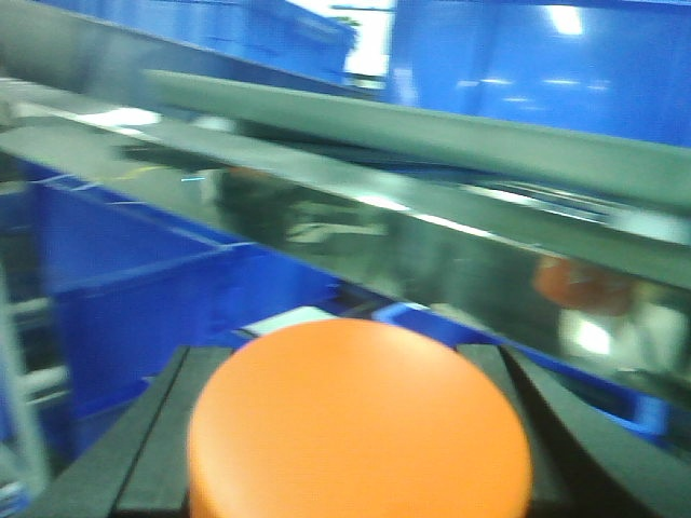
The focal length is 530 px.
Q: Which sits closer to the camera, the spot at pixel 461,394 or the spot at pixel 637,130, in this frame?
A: the spot at pixel 461,394
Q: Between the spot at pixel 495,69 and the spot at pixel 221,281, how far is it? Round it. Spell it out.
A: forty-six centimetres
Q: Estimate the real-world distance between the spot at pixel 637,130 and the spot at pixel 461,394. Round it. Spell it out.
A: fifty-two centimetres
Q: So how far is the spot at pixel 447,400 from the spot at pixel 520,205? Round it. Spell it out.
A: fifteen centimetres
